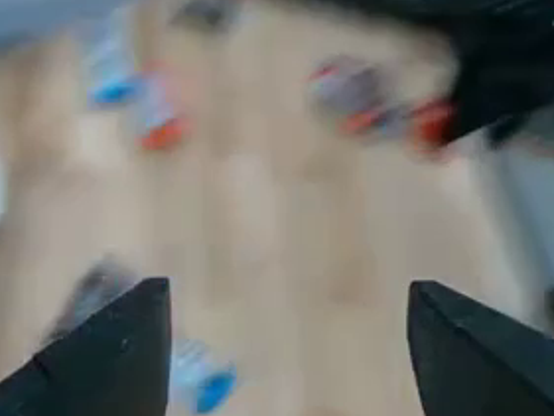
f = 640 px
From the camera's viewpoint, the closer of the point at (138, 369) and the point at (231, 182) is the point at (138, 369).
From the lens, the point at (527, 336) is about 8.6 centimeters away.
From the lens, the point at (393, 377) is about 51.4 centimeters away.
